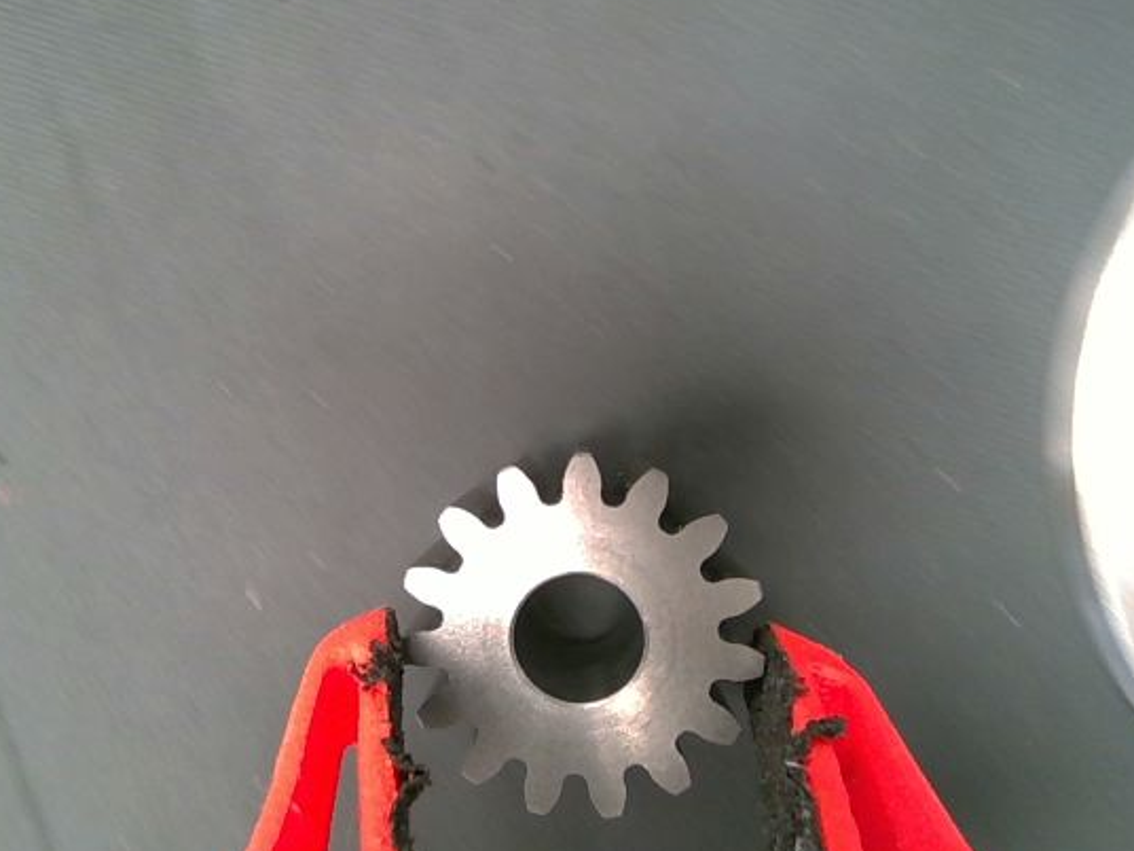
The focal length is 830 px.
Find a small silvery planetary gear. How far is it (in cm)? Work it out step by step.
Location: (616, 545)
Endpoints: (573, 458), (597, 809)
Span in the image = √((597 − 573)² + (809 − 458)²) = 352 px
Real span ≈ 4.1 cm
Depth = focal length × real span ÷ span in the image = 830 × 4.1 ÷ 352 = 9.7 cm
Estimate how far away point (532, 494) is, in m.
0.102
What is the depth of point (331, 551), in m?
0.124
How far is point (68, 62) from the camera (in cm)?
12.3
